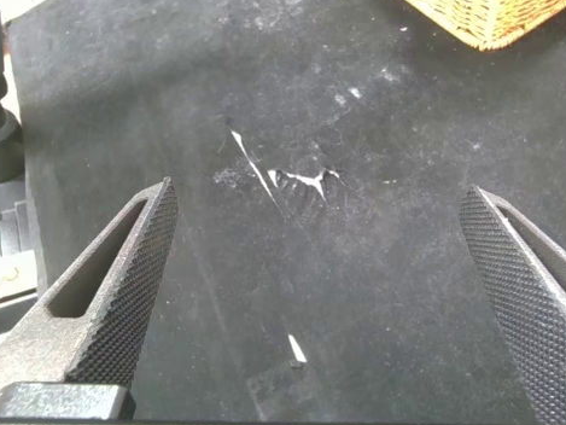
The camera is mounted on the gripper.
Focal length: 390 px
point (321, 168) camera depth: 341mm
point (408, 176) z-depth: 315mm
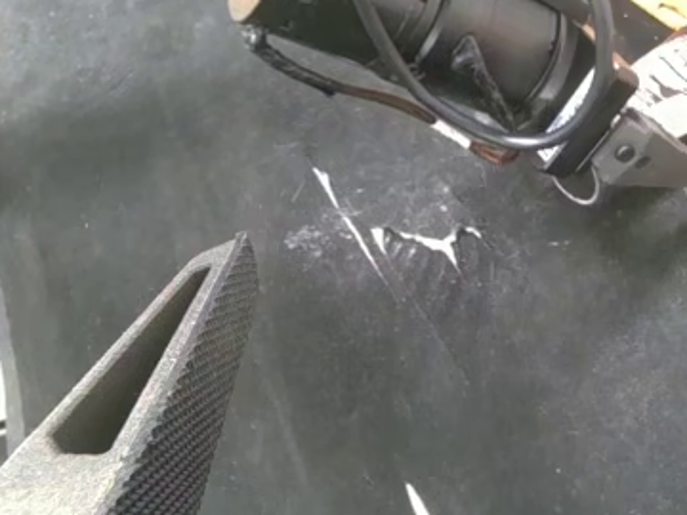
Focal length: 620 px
point (499, 264) camera depth: 322mm
point (277, 514) z-depth: 301mm
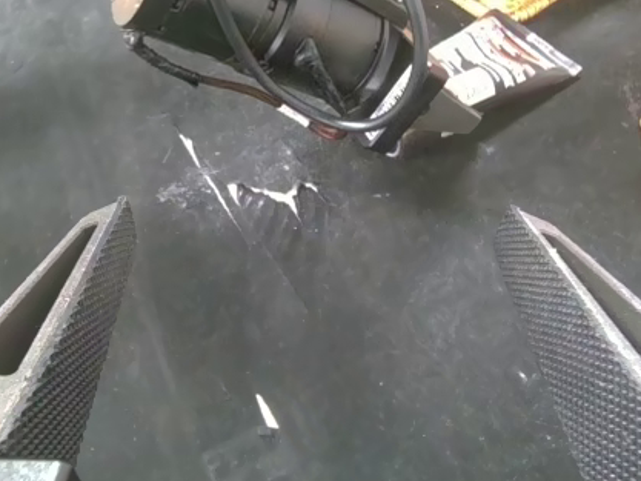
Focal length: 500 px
point (460, 40) camera depth: 330mm
point (60, 317) z-depth: 89mm
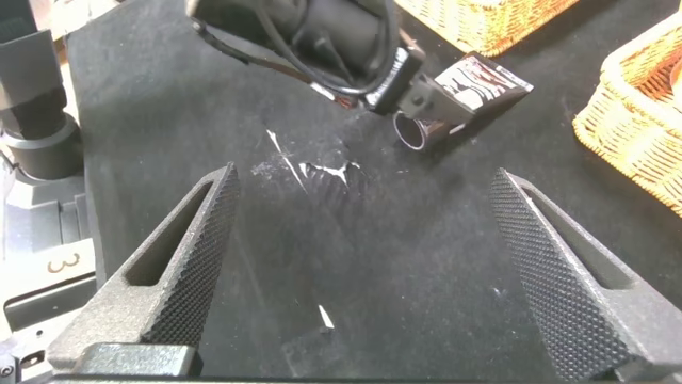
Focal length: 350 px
point (123, 244) camera depth: 375mm
point (387, 53) z-depth: 223mm
